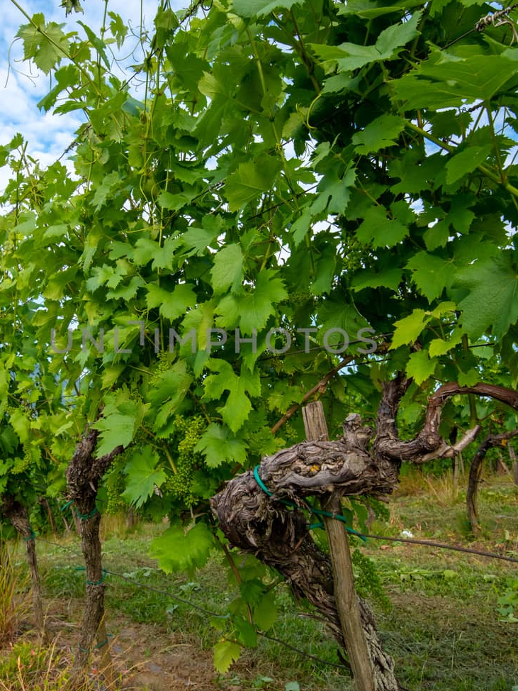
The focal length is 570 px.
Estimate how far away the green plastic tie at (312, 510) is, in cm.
177.1
